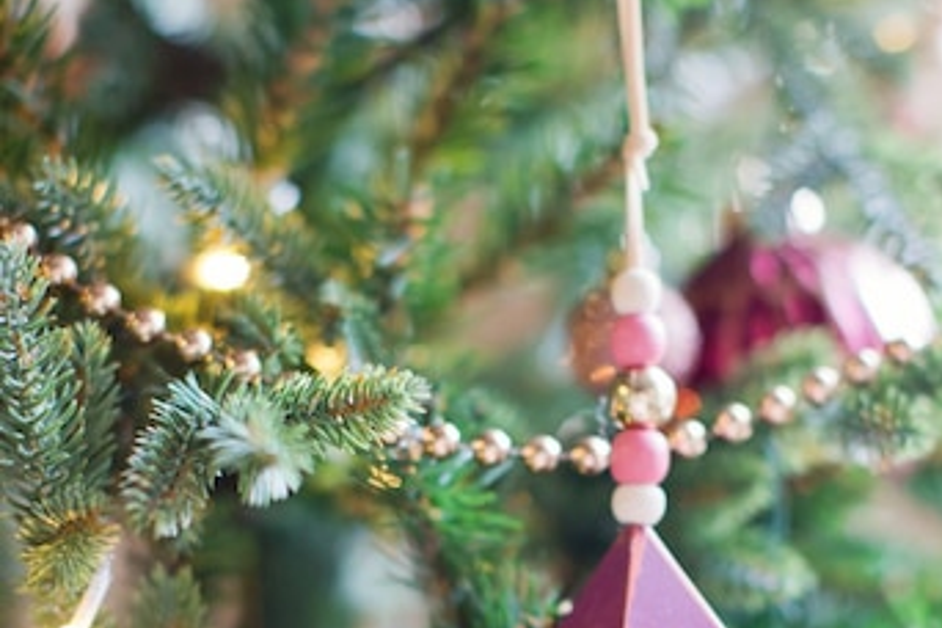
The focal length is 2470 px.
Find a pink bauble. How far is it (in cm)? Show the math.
Location: (802, 298)
Opposite edges: (692, 307), (921, 290)
Size in the image = sqrt((921 - 692)**2 + (307 - 290)**2) = 230 px
True size ~ 6.2 cm
Depth = focal length * true size / size in the image = 2470 * 6.2 / 230 = 66.6 cm
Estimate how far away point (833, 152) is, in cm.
68.9
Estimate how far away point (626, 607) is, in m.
0.549
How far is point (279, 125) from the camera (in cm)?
65.3
